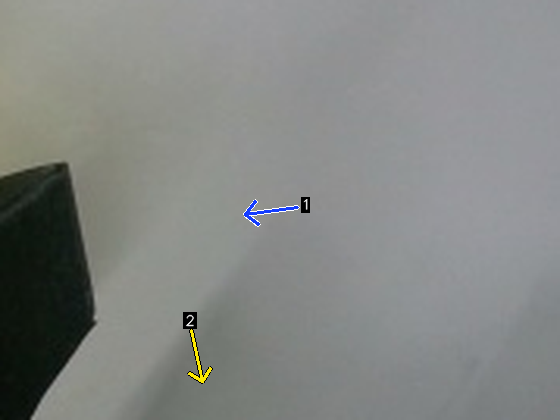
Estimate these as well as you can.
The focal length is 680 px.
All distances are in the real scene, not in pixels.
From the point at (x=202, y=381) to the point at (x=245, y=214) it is 0.031 m.
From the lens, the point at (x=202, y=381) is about 0.118 m away.
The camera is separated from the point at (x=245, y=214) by 0.130 m.
